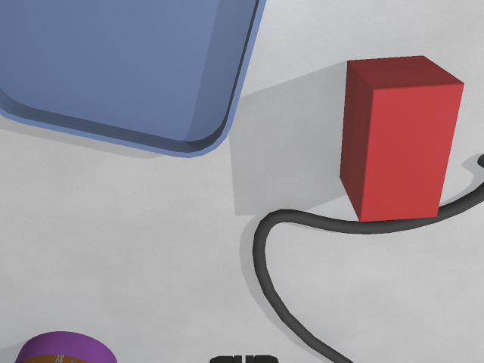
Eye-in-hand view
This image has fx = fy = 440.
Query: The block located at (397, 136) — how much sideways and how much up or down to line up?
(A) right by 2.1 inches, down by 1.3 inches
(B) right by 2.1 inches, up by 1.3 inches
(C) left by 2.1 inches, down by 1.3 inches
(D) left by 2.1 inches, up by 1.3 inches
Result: B
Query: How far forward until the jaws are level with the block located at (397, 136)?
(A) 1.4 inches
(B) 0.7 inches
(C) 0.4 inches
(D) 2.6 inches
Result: D
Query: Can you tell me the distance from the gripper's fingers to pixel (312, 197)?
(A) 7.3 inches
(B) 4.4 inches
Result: B
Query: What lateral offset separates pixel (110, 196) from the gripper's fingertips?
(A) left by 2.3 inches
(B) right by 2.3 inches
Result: A
